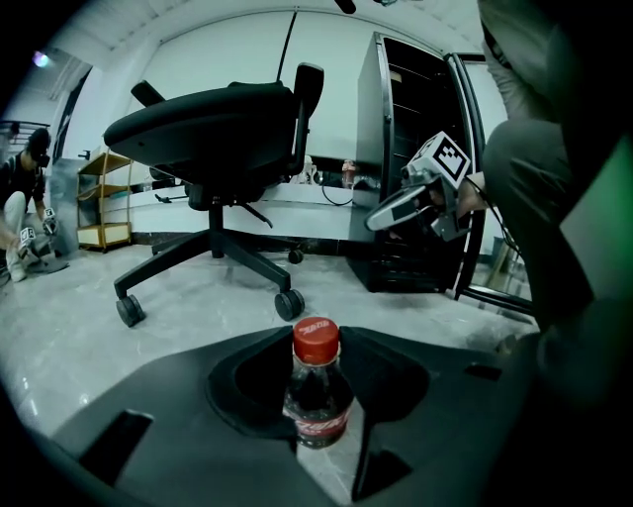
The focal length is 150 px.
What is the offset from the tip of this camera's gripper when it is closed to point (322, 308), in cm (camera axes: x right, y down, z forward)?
(1.0, 9.1, 26.5)

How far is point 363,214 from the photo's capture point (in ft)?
1.923

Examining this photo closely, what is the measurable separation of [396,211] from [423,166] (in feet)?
0.318

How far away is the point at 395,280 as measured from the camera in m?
0.469

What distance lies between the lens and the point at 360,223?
62.7 cm

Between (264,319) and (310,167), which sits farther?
(310,167)

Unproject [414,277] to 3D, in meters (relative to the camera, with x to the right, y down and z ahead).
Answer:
(0.352, 0.087, 0.471)

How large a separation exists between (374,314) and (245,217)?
2.618ft

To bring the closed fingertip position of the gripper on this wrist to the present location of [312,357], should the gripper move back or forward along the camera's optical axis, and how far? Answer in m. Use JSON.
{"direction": "back", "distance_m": 0.028}

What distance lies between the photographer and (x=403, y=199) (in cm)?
19.6

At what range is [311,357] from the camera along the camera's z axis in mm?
82

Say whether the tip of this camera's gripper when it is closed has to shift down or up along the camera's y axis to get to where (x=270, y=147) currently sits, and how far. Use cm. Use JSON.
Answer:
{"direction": "up", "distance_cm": 38.1}

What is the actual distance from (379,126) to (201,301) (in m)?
0.748

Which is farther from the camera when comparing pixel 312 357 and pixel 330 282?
pixel 330 282

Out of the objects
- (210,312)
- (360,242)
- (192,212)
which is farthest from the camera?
(192,212)

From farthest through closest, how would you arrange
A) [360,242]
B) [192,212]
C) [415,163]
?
[192,212]
[360,242]
[415,163]

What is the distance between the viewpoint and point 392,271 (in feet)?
1.616

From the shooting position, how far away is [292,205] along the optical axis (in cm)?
80.6

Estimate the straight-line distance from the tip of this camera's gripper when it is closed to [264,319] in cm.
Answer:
25.7

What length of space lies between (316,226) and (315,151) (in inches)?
21.33

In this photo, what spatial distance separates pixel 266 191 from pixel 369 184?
541 millimetres

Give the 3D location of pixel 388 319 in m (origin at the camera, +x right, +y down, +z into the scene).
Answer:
(0.184, 0.169, 0.340)

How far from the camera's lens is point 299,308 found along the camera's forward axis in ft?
1.044

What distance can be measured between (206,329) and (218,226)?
0.347m

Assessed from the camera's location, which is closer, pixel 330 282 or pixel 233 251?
pixel 233 251

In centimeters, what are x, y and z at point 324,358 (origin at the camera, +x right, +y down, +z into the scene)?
(0.6, 6.6, 8.2)

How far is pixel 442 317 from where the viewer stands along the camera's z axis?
0.337 metres
